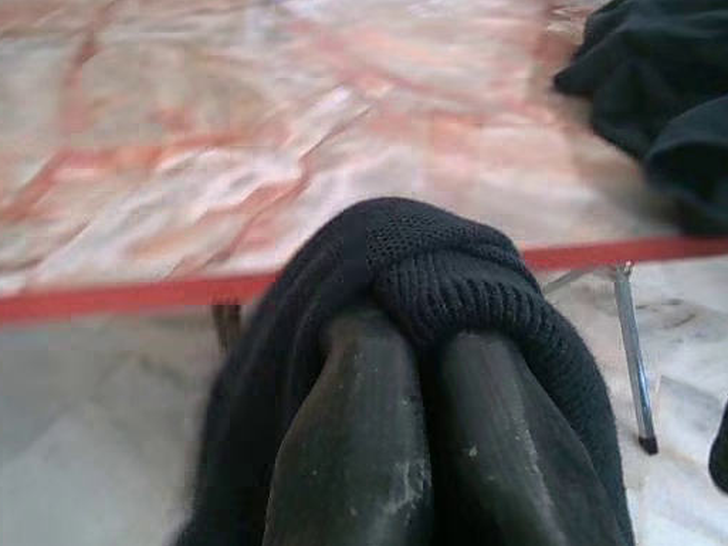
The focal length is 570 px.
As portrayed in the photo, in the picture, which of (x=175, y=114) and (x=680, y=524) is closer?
(x=175, y=114)

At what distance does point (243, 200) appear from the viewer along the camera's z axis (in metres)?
0.286

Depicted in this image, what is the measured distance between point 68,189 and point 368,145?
6.62 inches

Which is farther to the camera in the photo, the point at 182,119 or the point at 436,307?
the point at 182,119

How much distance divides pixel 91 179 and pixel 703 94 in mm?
384

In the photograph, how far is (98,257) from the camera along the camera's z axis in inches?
9.56

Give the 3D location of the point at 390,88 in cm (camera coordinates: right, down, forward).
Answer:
(2.1, -14.3, 44.4)

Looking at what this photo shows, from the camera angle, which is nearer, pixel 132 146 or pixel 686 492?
pixel 132 146

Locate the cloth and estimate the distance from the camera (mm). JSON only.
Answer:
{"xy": [451, 282], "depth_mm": 80}

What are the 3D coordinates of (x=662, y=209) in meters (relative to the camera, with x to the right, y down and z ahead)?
(0.162, -0.035, 0.307)

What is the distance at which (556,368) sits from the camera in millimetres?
83

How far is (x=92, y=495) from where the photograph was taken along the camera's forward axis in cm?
93.3

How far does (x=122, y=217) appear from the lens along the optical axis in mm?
269

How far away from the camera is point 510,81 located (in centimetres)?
47.8

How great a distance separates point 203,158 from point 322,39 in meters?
0.299

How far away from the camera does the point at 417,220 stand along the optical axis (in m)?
0.096

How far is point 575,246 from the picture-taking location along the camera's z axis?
27.6 cm

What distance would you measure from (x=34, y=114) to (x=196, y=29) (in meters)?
0.249
